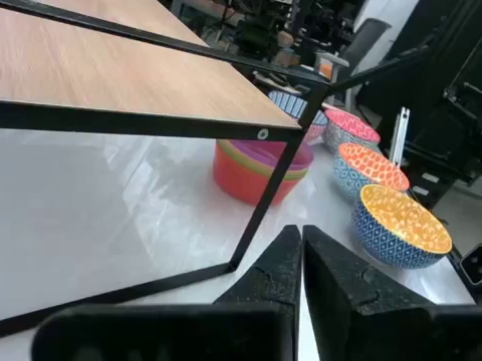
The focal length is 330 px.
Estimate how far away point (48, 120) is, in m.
0.121
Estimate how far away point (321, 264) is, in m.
0.078
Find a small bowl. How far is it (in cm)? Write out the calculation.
Pixel: (407, 245)
Opposite edges: (357, 204), (438, 260)
Size in pixels = sqrt((438 - 357)^2 + (260 - 204)^2) = 98 px
Real size: about 10.3 cm
Depth = focal length * real size / size in pixels = 330 * 10.3 / 98 = 34.7 cm
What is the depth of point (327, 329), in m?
0.074
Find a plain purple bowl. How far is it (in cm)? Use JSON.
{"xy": [251, 149], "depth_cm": 34.3}
